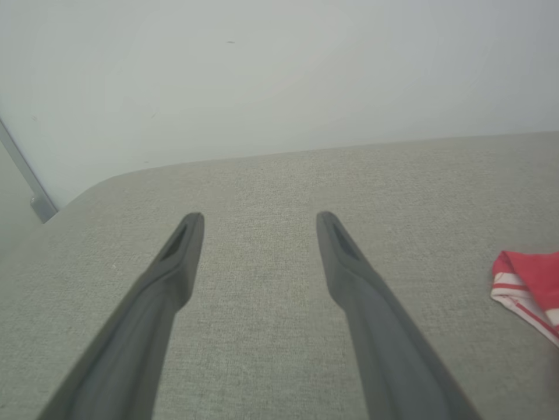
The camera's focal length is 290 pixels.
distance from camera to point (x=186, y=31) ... 0.529 metres.
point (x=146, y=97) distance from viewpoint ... 0.609 metres.
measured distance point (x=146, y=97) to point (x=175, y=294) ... 0.652 metres.
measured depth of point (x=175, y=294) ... 0.080 metres.
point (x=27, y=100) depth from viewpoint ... 0.625 metres.
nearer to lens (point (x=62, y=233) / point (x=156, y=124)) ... Point (x=62, y=233).
